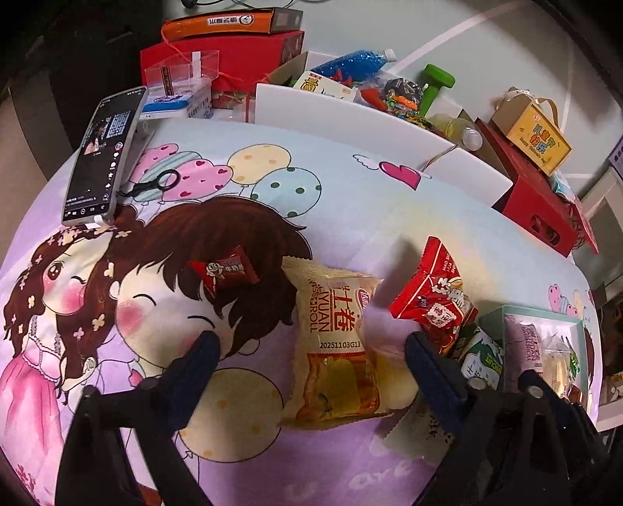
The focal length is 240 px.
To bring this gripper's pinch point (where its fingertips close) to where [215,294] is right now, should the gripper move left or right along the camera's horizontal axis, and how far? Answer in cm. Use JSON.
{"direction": "left", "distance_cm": 6.1}

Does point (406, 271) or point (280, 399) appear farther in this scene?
point (406, 271)

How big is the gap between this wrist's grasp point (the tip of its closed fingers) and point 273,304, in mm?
33

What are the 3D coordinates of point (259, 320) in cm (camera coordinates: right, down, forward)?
(-3.1, 3.2, 14.4)

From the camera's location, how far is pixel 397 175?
0.785 feet

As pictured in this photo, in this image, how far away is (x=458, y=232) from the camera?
220 mm

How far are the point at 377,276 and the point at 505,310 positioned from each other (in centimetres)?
12.5

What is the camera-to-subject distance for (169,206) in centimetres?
17.1

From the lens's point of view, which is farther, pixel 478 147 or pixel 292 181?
pixel 478 147

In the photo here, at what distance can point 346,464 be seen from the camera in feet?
0.363

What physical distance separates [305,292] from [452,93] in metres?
0.611

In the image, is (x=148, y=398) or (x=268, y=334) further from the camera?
(x=268, y=334)

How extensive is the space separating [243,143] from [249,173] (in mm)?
53

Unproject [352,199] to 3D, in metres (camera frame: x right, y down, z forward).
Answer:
(0.038, -0.062, 0.207)

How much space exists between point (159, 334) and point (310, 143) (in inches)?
9.14

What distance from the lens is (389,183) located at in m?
0.229

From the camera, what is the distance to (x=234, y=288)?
0.150m

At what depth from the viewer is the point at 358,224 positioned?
195 millimetres

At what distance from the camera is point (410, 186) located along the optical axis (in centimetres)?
23.5

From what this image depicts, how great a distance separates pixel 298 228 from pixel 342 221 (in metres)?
0.039

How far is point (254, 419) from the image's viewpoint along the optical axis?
0.378 ft

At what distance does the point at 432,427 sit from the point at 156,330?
0.189 metres

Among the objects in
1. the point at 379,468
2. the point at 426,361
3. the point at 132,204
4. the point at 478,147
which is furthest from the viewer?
the point at 478,147

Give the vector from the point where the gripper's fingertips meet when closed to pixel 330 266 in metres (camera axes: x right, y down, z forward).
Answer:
(0.015, -0.036, 0.042)

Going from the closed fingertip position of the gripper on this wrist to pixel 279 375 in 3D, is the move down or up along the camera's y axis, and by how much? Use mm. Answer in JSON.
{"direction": "down", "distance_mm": 28}

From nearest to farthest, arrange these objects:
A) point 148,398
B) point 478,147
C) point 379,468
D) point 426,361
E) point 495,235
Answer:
point 148,398 < point 426,361 < point 379,468 < point 495,235 < point 478,147

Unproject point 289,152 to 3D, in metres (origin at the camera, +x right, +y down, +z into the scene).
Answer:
(-0.022, -0.117, 0.222)
